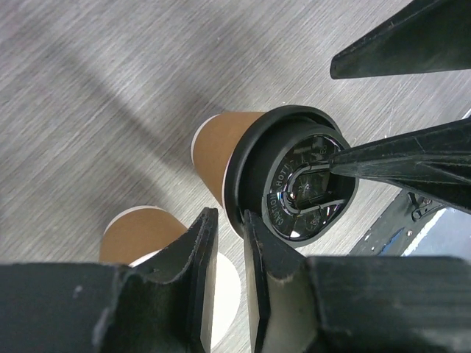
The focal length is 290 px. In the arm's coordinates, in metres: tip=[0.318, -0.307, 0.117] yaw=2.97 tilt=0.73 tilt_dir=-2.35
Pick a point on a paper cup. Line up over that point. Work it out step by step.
Paper cup: pixel (141, 231)
Going straight down, the gripper lands at: (223, 208)
Gap right in the picture ≈ -0.038 m
Gap up in the picture ≈ -0.023 m
Picture right, in the arm's axes = (cos(yaw), sin(yaw)) = (cos(2.97), sin(2.97)) = (-0.985, 0.171)
Picture up, in the arm's axes = (-sin(yaw), cos(yaw)) = (-0.171, -0.985)
Move = gap right × picture right + gap up × picture up = -0.038 × (-0.985, 0.171) + (-0.023) × (-0.171, -0.985) = (0.041, 0.016) m
Target = tip + move = (0.318, -0.307) + (0.041, 0.016) = (0.359, -0.291) m
Length of the move = √(0.041² + 0.016²) = 0.044 m
Lined up before the move (within 0.02 m)? 0.044 ≥ 0.02, so no
